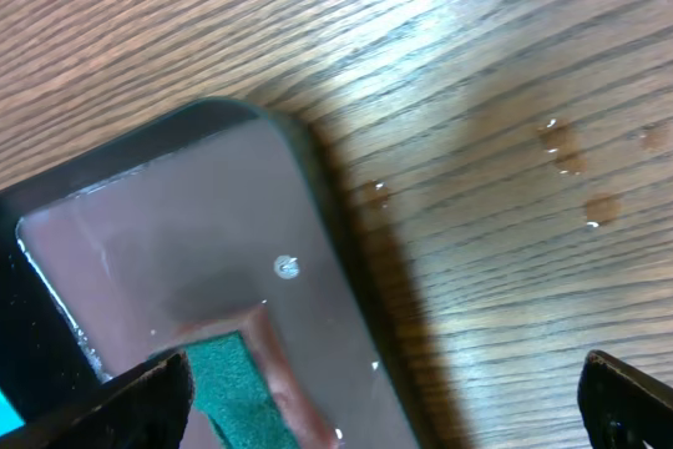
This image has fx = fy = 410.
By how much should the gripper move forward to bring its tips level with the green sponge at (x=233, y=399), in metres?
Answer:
0.065
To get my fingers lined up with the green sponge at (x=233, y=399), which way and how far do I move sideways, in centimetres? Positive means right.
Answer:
-7.1
